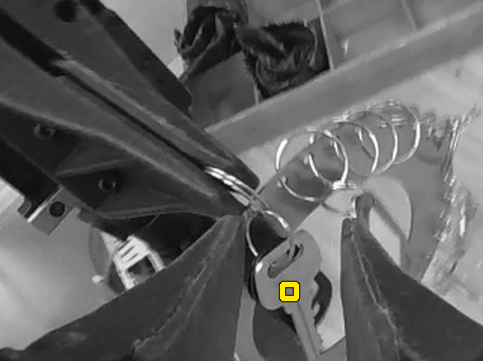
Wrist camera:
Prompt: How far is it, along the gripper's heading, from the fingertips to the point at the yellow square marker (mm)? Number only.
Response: 6

